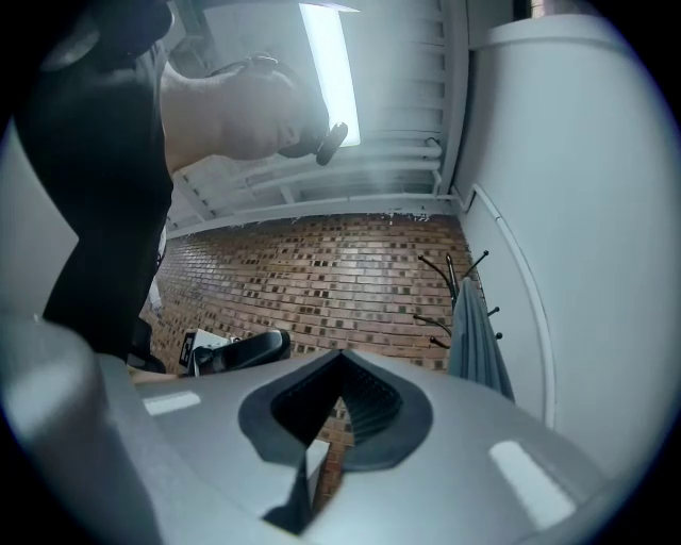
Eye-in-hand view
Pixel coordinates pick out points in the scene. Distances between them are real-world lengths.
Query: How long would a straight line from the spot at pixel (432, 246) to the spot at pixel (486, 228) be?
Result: 396 millimetres.
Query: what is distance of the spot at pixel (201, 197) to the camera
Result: 2013 millimetres.
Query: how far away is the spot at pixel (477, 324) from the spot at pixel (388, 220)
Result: 1139 millimetres.
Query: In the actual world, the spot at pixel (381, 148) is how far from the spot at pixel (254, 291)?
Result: 1496 millimetres.
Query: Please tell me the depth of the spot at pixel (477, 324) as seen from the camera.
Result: 321 millimetres.
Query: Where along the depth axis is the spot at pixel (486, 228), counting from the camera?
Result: 795 millimetres.
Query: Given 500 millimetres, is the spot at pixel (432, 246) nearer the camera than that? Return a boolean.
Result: False
